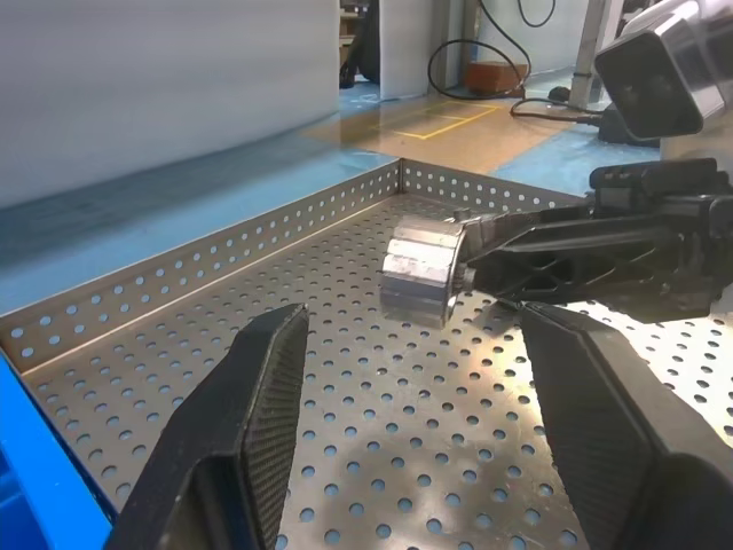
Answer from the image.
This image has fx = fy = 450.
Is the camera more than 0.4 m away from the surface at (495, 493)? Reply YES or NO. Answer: NO
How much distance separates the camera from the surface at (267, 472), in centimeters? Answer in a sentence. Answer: Along the camera's viewing axis, the surface at (267, 472) is 6.8 cm out.
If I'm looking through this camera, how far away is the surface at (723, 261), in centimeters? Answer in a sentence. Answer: The range from the camera to the surface at (723, 261) is 15.2 cm.
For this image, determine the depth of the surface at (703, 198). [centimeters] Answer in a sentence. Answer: Seen from the camera, the surface at (703, 198) lies at a depth of 14.9 cm.
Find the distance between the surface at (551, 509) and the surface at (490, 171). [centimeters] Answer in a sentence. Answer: As the crow flies, the surface at (551, 509) to the surface at (490, 171) is 45.8 cm.
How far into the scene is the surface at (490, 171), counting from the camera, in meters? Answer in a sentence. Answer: From the viewpoint of this photo, the surface at (490, 171) is 0.571 m away.
